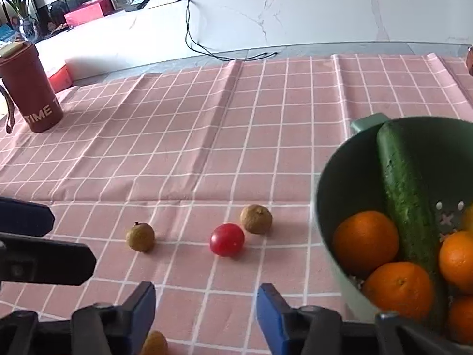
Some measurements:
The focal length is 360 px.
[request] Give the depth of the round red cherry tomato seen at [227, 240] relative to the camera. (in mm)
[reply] 289 mm
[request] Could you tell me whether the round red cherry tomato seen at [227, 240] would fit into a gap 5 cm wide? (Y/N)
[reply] Y
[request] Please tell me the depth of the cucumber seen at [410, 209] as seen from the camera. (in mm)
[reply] 213 mm
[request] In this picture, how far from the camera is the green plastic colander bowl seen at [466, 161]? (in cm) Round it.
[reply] 24 cm
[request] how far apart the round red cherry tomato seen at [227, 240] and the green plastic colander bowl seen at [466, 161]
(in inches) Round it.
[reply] 8 in
